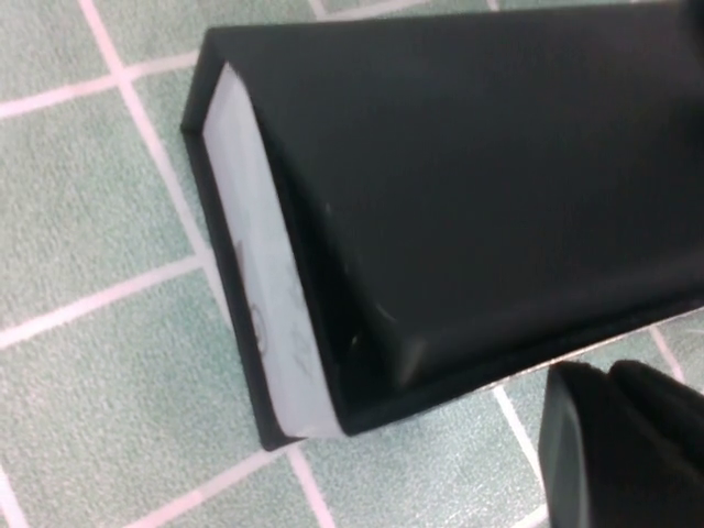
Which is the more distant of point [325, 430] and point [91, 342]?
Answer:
point [91, 342]
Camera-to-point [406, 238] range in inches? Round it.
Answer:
4
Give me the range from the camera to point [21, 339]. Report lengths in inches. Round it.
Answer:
5
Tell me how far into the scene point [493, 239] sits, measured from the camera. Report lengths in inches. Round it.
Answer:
4
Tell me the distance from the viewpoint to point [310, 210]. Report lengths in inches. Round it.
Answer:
4
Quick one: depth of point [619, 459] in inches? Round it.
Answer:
3
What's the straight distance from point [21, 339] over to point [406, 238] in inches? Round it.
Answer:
3
